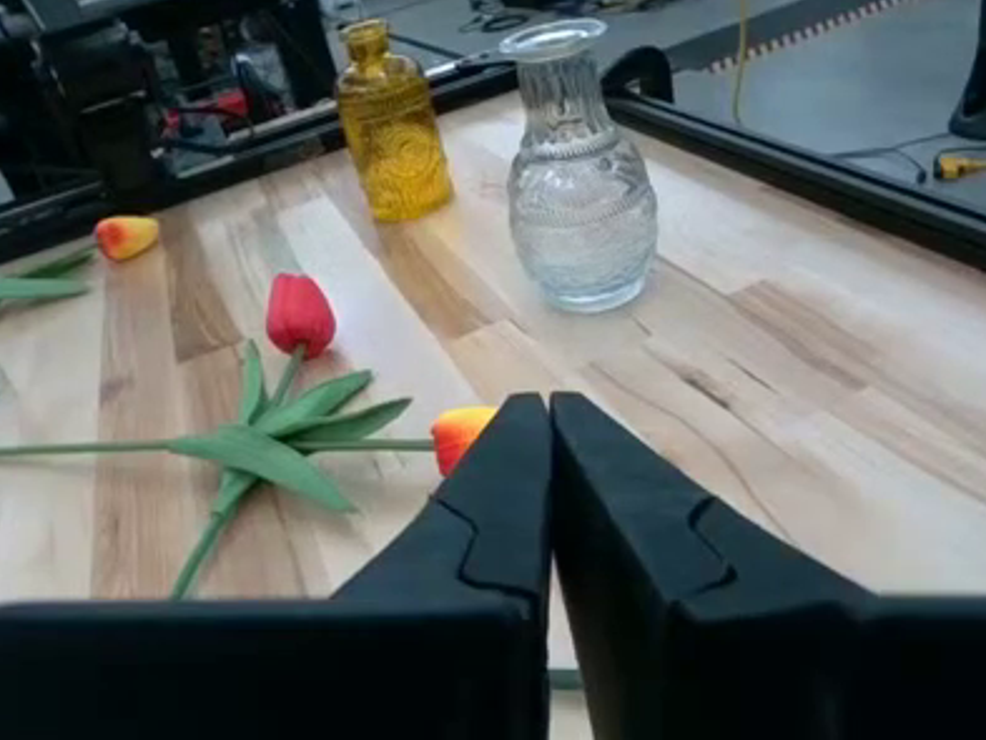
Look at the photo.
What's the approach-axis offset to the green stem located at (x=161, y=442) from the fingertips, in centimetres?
22.2
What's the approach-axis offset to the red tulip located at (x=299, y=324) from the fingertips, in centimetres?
28.0
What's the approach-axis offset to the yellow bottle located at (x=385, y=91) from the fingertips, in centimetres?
44.2
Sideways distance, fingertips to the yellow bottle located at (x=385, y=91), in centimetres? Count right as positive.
-6.8
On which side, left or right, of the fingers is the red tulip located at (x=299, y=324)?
left
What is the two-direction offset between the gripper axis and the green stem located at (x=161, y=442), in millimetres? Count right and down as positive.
(-152, 137)
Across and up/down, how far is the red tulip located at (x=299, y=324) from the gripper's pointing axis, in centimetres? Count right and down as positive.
(-9.8, 10.2)
